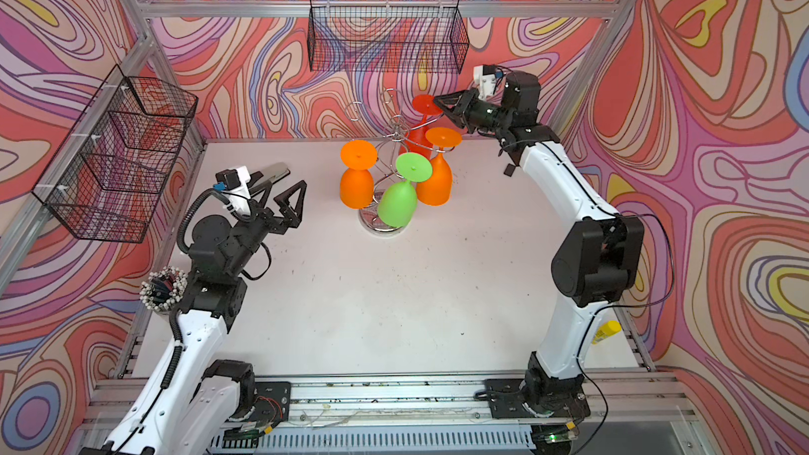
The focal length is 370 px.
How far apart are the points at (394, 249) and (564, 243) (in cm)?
50.6
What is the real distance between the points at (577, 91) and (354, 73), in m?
0.685
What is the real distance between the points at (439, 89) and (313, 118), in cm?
41.9
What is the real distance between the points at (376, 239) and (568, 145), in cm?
71.2
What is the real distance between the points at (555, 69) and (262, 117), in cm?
92.7
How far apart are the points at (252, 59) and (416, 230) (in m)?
0.676
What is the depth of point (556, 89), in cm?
114.7
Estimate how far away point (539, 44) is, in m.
1.038
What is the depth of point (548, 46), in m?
1.039
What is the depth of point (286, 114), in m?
1.206
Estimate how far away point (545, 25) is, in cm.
99.1
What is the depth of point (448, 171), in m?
0.836
